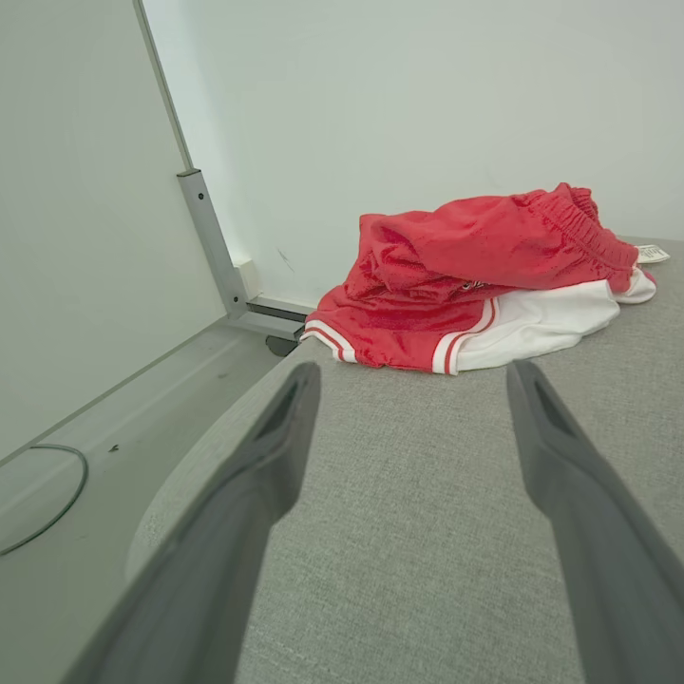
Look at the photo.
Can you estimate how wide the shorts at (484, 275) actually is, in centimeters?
12.2

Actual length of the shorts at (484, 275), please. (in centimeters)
26.7

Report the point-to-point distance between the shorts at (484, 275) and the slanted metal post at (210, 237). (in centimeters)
76.6

